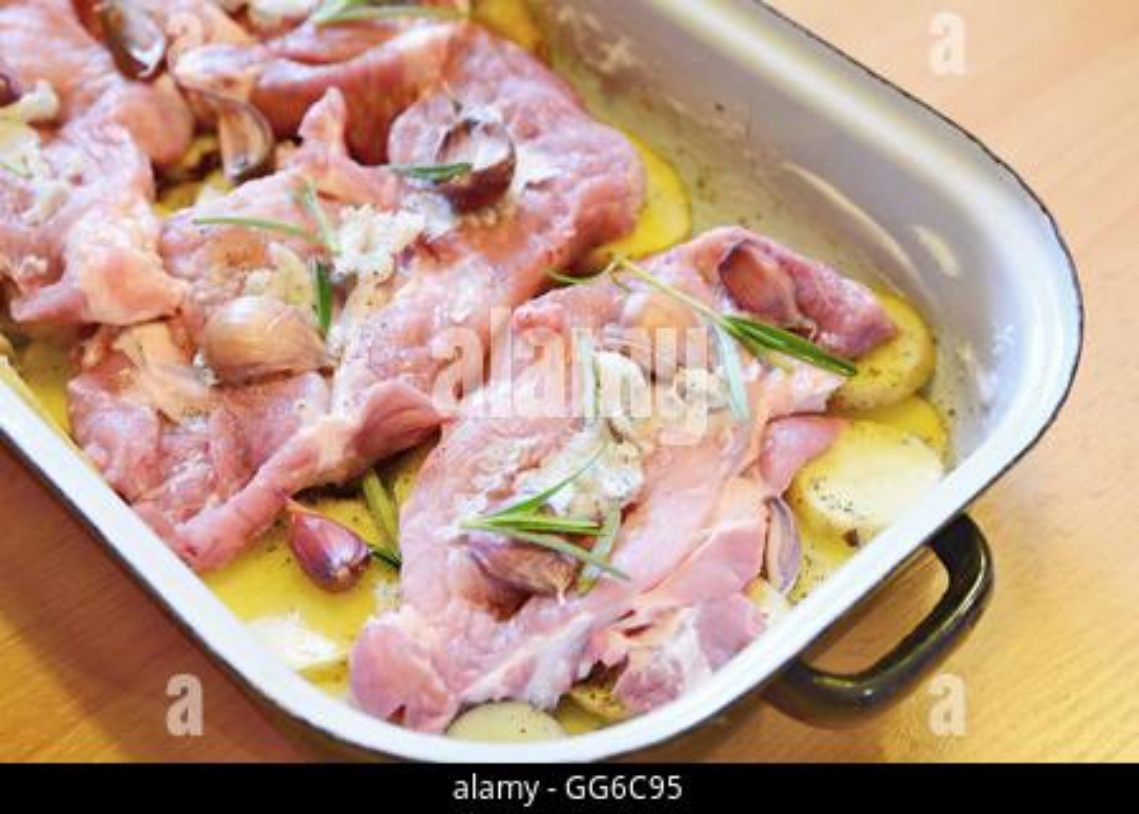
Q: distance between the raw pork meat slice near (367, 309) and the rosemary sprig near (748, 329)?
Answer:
103 mm
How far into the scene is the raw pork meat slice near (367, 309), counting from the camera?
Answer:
583 mm
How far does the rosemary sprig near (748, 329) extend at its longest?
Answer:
67 mm
